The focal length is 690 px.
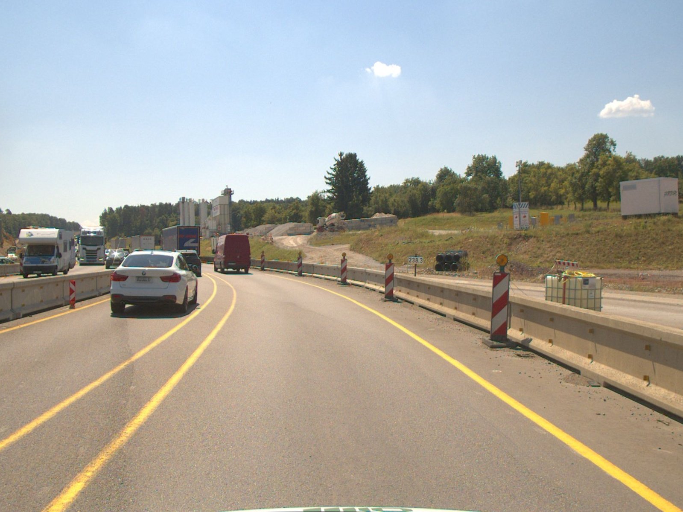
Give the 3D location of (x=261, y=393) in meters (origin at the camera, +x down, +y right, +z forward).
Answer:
(1.40, -0.85, 7.33)

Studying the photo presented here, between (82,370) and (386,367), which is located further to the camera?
(386,367)

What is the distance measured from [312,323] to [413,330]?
7.65ft

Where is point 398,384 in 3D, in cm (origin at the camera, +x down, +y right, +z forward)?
(142, 66, 804)

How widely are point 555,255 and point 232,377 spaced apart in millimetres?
53746

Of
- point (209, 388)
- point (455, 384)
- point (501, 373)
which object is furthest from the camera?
point (501, 373)

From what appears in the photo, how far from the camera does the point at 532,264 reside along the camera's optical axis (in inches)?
2279

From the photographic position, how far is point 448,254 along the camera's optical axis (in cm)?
6184

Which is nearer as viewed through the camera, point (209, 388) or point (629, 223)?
point (209, 388)

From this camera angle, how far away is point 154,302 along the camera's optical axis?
1546 cm

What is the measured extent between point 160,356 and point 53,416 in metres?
3.74

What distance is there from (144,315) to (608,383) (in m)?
11.0

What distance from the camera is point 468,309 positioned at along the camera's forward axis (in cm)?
1539

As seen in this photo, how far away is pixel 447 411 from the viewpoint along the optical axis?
6.75m

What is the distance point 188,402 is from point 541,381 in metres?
4.20

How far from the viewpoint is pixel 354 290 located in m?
27.3

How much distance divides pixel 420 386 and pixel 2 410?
4.39 m

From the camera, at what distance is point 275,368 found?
29.4 ft

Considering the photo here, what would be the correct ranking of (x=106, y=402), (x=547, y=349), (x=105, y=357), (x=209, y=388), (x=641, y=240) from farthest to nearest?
(x=641, y=240)
(x=547, y=349)
(x=105, y=357)
(x=209, y=388)
(x=106, y=402)

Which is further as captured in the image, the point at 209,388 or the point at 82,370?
the point at 82,370

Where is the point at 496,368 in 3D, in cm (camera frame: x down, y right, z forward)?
(143, 207, 929)

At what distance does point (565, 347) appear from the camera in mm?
9900

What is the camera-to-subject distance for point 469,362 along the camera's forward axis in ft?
31.7
